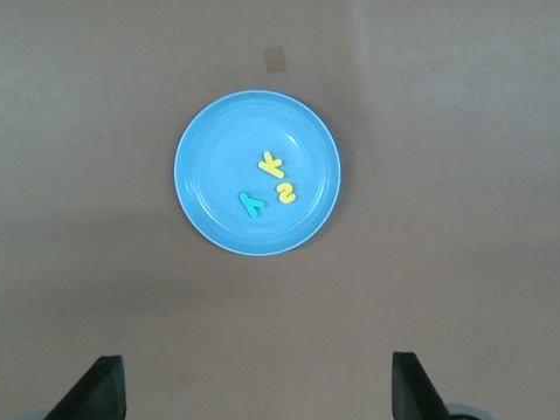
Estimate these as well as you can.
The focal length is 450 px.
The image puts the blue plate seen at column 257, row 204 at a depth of 55.9 centimeters.
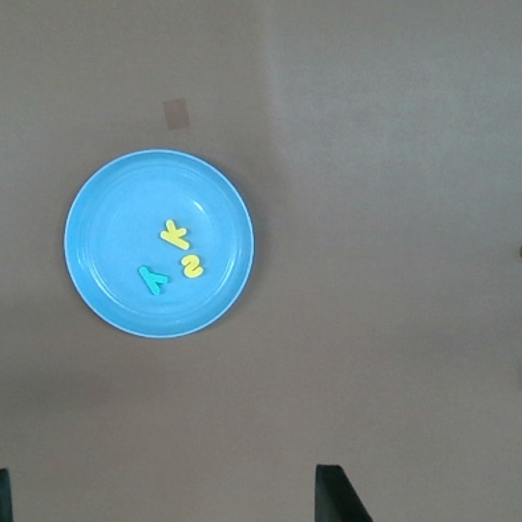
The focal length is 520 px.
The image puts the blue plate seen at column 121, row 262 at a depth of 55.9 centimeters.
